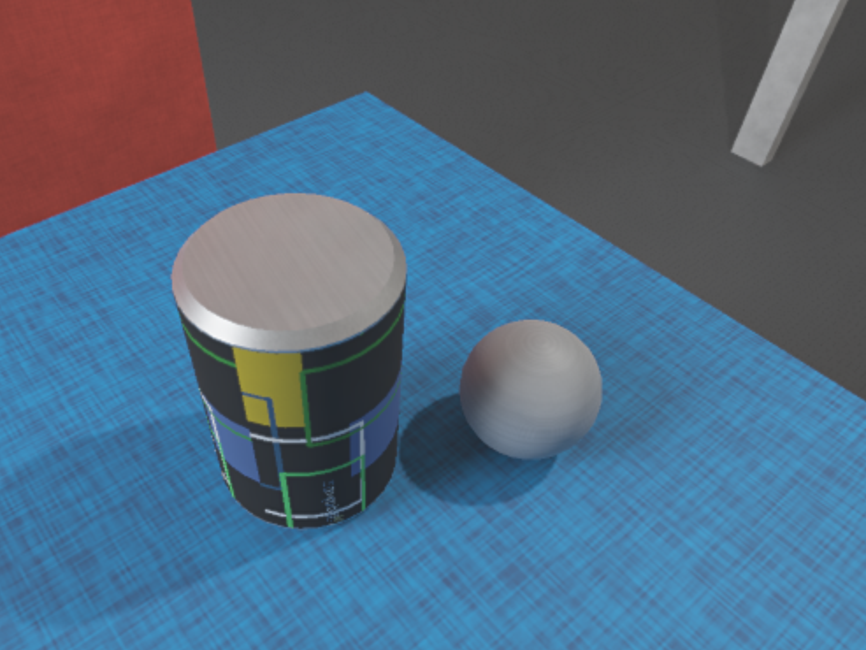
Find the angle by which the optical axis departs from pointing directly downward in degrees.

45 degrees.

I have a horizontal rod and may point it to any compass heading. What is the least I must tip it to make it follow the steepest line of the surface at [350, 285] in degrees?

0 degrees.

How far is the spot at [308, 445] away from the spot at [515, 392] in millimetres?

82 mm.

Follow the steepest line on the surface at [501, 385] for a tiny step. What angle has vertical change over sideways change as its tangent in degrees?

48 degrees.

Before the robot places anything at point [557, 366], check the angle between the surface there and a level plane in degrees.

23 degrees.

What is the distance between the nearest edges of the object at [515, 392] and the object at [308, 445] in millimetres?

26 mm.

